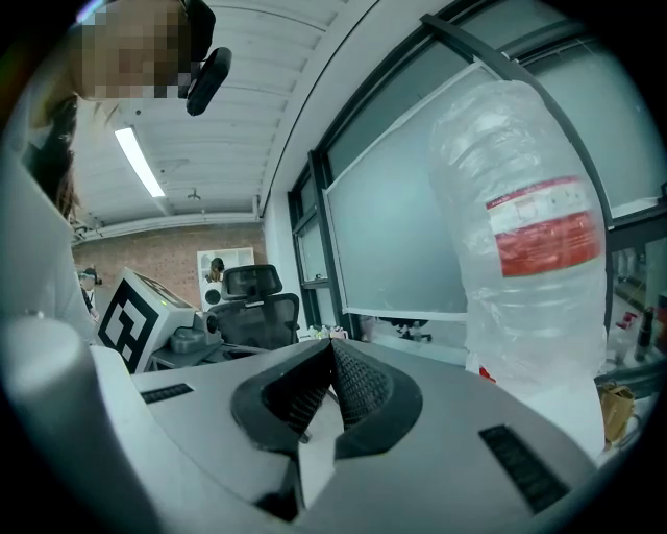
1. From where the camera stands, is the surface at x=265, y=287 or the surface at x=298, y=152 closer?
the surface at x=265, y=287
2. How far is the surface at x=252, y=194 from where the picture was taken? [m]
Approximately 2.56 meters.
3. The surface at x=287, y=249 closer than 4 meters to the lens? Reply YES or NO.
YES
